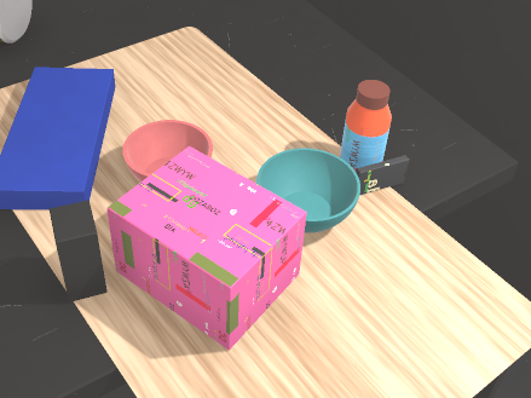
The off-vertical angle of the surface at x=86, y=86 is 90°.
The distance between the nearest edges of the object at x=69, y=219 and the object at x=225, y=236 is 11mm.
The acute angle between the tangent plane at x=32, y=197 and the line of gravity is 0°.
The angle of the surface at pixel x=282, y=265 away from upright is 0°.
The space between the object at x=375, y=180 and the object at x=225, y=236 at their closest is 113mm.
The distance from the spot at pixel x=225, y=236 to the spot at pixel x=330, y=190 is 170mm.
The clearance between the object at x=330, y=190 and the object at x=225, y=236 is 16mm.
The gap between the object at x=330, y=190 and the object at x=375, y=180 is 9mm.
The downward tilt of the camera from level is 45°.
